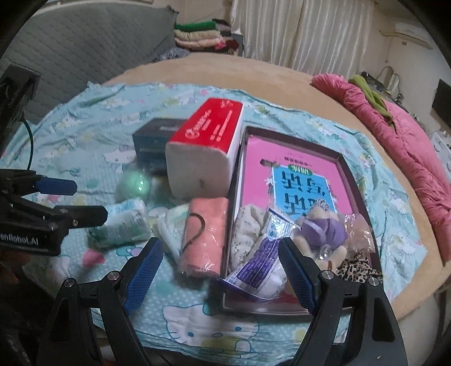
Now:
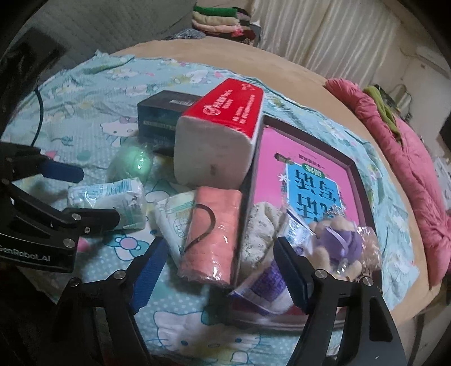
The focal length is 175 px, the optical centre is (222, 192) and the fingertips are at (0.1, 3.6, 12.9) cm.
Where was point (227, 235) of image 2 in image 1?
[215, 235]
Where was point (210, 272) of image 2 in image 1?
[202, 266]
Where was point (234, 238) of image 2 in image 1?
[222, 237]
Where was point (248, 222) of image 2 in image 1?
[234, 223]
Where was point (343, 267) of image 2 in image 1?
[325, 253]
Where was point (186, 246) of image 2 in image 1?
[183, 247]
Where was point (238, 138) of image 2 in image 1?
[215, 154]
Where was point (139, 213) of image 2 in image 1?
[144, 225]
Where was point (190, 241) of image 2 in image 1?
[186, 243]
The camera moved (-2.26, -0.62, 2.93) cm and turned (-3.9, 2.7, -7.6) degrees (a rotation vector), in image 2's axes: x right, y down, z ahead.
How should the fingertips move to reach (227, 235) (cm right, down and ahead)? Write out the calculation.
In image 1: (215, 235)
Lens distortion: small
Corrected for the turn = (215, 235) rotated by (3.9, -2.7, 7.6) degrees = (202, 221)
Parallax in x = 202 − 227 = -25 px
Pixels from centre = 202 − 222 = -20 px
Depth = (focal length × move right − pixels from centre × move ahead) / parallax = (175 × (-2.26) − (-20) × 2.93) / (-25) = (-395.5 − (-58.6)) / (-25) = -336.9 / (-25) = 13.5 cm
Right of the camera = (x − centre x) × depth / focal length = (227 − 222) × 13.5 / 175 = 0.4 cm
Down from the camera = (y − centre y) × depth / focal length = (235 − 192) × 13.5 / 175 = 3.3 cm
Offset = (right, down, depth) − fingertips = (0.4, 3.3, 13.5) − (0.1, 3.6, 12.9) = (0.3, -0.3, 0.6) cm
Between the fingers? maybe
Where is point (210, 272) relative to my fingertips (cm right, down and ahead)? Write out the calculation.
In image 1: (202, 266)
Lens distortion: small
Corrected for the turn = (202, 266) rotated by (3.9, -2.7, 7.6) degrees = (186, 249)
Parallax in x = 186 − 210 = -24 px
Pixels from centre = 186 − 222 = -36 px
Depth = (focal length × move right − pixels from centre × move ahead) / parallax = (175 × (-2.26) − (-36) × 2.93) / (-24) = (-395.5 − (-105.48)) / (-24) = -290.02 / (-24) = 12.1 cm
Right of the camera ≈ -0.9 cm
Down from the camera ≈ 6.0 cm
Offset = (right, down, depth) − fingertips = (-0.9, 6.0, 12.1) − (0.1, 3.6, 12.9) = (-1.0, 2.4, -0.8) cm
Between the fingers? no
